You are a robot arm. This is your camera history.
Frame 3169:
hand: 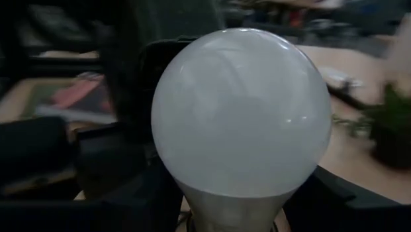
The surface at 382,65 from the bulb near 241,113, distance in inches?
49.8 inches
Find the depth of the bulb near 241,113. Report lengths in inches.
2.2 inches
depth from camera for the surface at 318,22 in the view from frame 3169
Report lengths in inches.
104.6 inches
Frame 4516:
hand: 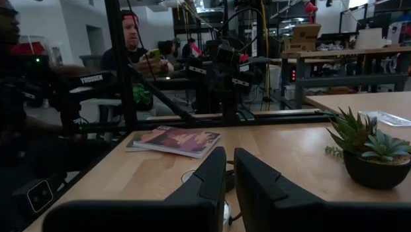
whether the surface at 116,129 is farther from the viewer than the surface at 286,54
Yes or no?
no
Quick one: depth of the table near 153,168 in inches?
19.8 inches
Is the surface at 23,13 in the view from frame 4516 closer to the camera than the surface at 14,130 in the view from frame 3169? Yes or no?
no
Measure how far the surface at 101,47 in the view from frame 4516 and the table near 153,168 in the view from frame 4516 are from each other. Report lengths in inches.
189.2 inches
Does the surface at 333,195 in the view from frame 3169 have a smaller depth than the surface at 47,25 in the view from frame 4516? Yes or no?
yes
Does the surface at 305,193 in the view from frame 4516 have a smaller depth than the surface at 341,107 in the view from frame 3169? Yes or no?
yes
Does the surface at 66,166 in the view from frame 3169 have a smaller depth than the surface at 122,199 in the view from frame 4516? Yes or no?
yes
